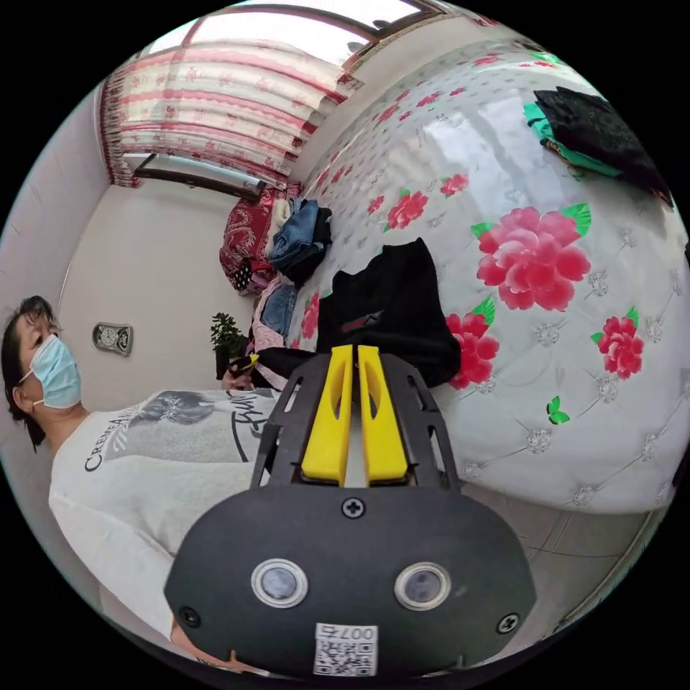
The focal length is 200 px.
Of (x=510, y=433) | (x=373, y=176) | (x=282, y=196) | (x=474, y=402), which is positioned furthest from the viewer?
(x=282, y=196)

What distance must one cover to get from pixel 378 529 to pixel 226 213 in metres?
3.048

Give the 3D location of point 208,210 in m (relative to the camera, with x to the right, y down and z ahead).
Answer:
(-1.749, -1.801, 1.812)

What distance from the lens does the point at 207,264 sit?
1935 millimetres

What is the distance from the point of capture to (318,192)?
134.7cm

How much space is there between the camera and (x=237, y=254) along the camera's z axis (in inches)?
68.68

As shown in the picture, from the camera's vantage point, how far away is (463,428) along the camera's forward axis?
0.297 meters

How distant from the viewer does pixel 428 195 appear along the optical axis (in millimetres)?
438

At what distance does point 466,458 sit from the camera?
28.0 cm

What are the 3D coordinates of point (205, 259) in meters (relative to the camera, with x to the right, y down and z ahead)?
(-1.676, -1.117, 1.915)

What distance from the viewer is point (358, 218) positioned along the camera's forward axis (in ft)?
2.386

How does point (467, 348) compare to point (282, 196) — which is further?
point (282, 196)

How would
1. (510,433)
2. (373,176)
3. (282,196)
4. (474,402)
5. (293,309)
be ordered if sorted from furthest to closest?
1. (282,196)
2. (293,309)
3. (373,176)
4. (474,402)
5. (510,433)

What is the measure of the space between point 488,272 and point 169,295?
2.740m

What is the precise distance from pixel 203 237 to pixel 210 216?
30.7cm

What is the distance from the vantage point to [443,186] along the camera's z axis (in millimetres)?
397

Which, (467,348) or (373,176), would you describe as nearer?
(467,348)

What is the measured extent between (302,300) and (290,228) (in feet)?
1.251

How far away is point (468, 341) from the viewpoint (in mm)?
324

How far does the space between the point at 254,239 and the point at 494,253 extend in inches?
81.89

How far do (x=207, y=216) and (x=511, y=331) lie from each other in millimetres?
3046

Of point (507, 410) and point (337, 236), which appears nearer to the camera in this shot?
point (507, 410)

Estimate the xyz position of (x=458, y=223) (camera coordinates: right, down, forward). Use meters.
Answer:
(0.254, -0.290, 0.358)
